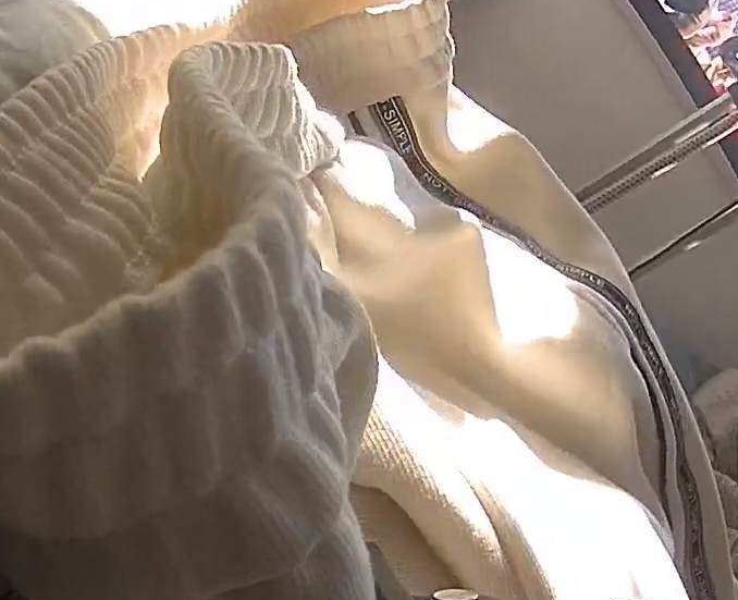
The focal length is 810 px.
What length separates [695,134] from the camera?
4.394ft

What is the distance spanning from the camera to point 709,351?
164.0 cm

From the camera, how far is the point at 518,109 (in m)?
1.646

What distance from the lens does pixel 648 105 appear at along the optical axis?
1572 millimetres

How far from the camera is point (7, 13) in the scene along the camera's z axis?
20.1 centimetres

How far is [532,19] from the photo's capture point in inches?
62.84

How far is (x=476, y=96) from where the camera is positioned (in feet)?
5.457

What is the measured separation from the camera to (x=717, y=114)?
1.317 meters
